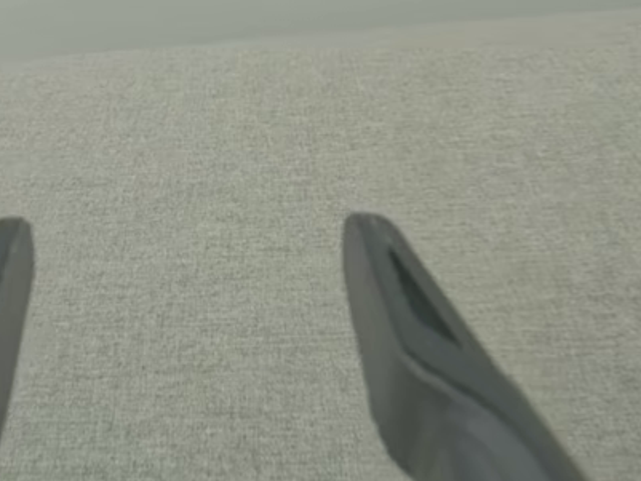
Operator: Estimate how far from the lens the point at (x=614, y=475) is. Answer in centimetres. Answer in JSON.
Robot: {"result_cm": 20.2}
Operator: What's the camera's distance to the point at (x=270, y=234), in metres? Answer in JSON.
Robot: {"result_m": 0.267}
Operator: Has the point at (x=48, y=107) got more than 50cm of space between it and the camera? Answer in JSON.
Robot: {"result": false}
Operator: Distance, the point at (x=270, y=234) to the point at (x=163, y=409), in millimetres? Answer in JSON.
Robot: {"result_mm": 78}
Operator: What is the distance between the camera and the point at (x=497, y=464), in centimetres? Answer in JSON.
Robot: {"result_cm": 7.8}
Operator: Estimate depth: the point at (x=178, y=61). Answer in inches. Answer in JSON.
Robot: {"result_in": 15.3}
